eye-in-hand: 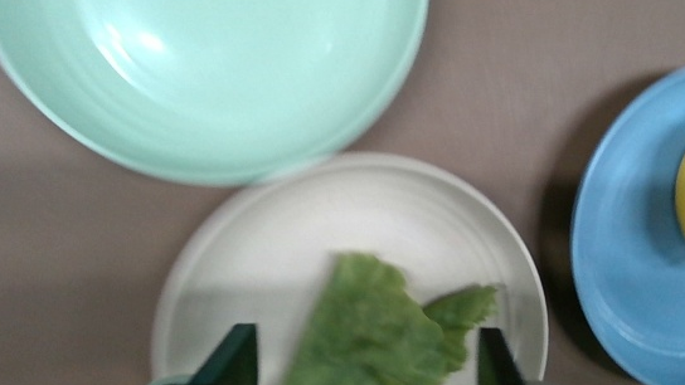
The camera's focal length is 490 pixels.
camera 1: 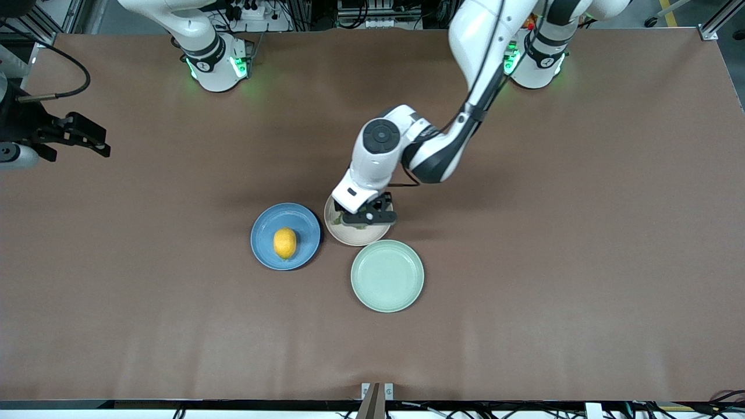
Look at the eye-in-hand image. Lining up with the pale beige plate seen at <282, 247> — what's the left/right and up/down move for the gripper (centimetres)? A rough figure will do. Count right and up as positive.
-5, +2
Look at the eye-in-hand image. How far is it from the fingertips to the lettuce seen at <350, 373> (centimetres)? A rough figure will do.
10
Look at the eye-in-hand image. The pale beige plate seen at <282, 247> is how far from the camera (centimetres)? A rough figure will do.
25
